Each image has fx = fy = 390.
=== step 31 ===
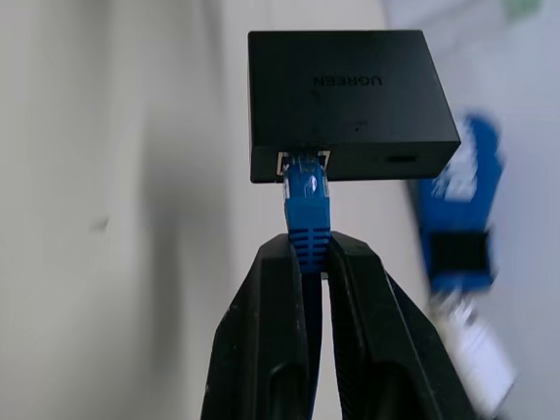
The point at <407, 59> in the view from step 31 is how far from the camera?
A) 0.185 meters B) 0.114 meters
B) 0.114 meters

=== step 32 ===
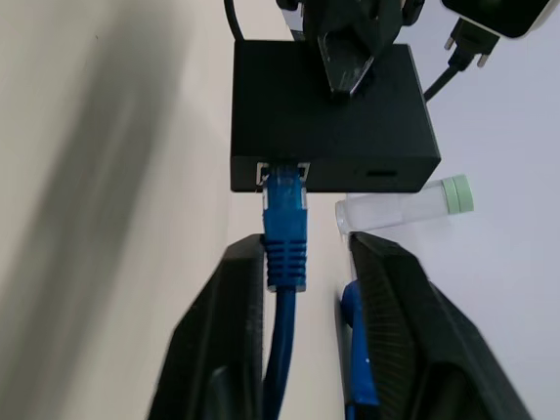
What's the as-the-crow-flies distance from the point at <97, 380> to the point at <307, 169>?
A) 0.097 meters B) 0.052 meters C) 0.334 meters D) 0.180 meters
A) 0.097 meters

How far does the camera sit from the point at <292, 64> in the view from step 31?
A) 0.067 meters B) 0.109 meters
B) 0.109 meters

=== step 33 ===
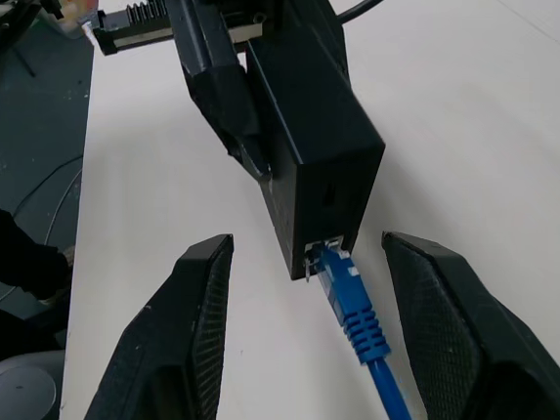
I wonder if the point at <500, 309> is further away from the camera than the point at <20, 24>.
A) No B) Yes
A) No

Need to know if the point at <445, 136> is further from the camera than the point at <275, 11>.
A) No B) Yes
B) Yes

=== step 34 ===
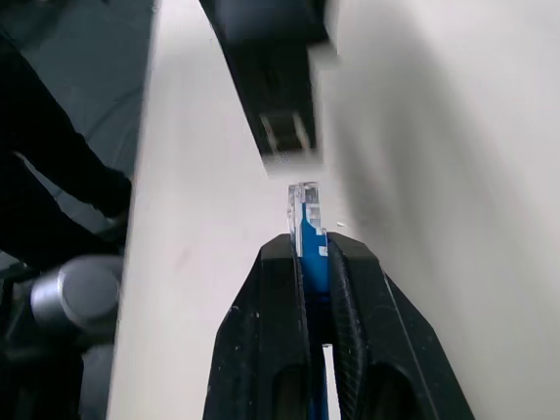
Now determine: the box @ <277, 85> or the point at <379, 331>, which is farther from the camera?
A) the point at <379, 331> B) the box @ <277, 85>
B) the box @ <277, 85>

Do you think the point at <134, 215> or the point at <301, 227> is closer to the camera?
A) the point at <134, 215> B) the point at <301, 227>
B) the point at <301, 227>

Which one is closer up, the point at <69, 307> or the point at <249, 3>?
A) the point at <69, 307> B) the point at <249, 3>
B) the point at <249, 3>

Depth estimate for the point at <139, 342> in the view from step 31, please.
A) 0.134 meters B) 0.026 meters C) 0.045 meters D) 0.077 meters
A) 0.134 meters

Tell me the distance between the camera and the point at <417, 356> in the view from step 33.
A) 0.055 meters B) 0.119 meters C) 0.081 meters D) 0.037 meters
C) 0.081 meters

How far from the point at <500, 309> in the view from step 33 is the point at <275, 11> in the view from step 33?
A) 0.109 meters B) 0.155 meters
A) 0.109 meters

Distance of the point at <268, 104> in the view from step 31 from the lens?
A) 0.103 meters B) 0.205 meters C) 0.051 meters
A) 0.103 meters

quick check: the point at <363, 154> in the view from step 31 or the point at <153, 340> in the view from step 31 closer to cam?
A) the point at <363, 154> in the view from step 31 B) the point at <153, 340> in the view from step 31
A) the point at <363, 154> in the view from step 31

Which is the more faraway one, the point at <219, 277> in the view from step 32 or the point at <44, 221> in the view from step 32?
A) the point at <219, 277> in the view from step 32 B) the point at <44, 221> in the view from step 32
B) the point at <44, 221> in the view from step 32

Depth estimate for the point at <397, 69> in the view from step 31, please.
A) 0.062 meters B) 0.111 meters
B) 0.111 meters

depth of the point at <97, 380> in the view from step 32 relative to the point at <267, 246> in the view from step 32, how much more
0.029 meters

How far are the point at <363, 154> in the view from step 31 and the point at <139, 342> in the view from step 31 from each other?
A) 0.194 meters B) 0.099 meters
B) 0.099 meters

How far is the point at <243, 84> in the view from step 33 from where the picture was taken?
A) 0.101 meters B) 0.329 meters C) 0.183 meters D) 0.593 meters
A) 0.101 meters

